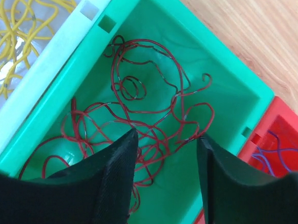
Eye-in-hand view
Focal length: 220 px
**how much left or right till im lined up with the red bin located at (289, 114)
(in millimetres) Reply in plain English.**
Measured left/right from the fingertips, the red bin located at (289, 114) sits 91 millimetres to the right.

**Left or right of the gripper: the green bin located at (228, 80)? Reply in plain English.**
In this image, the green bin located at (228, 80) sits on the gripper's right.

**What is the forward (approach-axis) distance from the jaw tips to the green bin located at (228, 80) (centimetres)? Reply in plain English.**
The approach-axis offset between the TCP and the green bin located at (228, 80) is 3.4 centimetres.

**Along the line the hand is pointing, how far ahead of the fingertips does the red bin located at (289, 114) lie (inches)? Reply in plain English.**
The red bin located at (289, 114) lies ahead of the gripper tips, along the gripper axis, by 0.8 inches.

